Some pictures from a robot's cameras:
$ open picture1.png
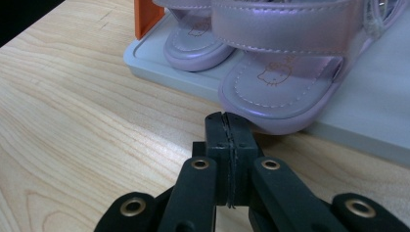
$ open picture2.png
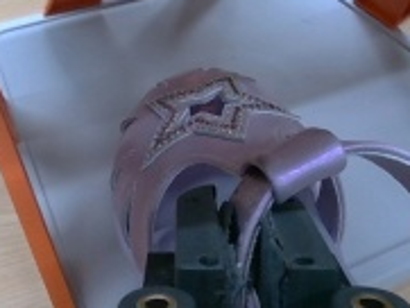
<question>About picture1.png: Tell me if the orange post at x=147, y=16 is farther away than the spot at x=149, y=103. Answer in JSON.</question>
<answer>{"value": true}</answer>
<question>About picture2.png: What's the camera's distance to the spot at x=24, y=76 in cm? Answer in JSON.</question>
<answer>{"value_cm": 28.3}</answer>
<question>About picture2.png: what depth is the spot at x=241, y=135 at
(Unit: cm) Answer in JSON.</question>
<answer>{"value_cm": 11.8}</answer>
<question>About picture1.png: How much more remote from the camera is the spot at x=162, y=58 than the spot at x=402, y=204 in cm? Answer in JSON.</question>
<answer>{"value_cm": 8.4}</answer>
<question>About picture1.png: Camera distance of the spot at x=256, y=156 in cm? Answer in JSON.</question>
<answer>{"value_cm": 7.6}</answer>
